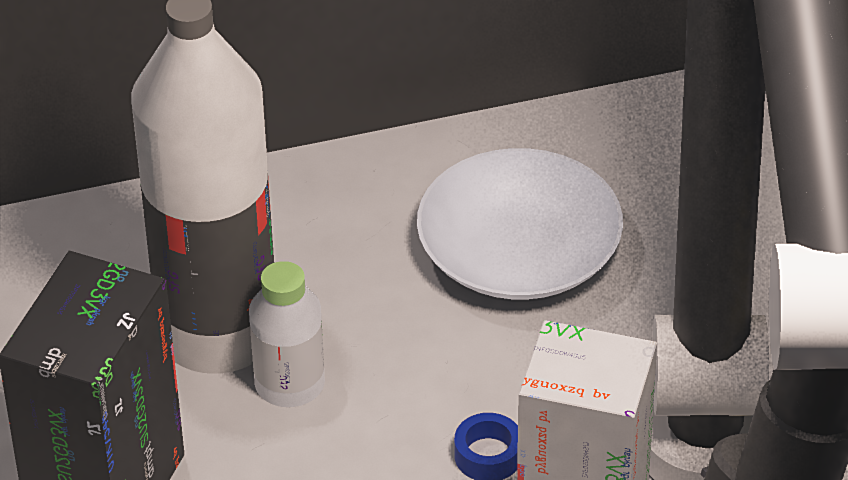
The distance between the lens and pixel [818, 443] is one hundred sixty-nine centimetres.
The segment joining the bottle at pixel [286, 337] and pixel [125, 142] has a length of twenty-seven centimetres.
In this image, the depth of pixel [9, 266] is roughly two hundred twenty-nine centimetres.
The depth of the bowl at pixel [519, 223] is two hundred thirty-one centimetres.
The bottle at pixel [286, 337] sits two hundred thirteen centimetres from the camera.
The distance of the bowl at pixel [519, 223] from pixel [664, 359] is about twenty-eight centimetres.
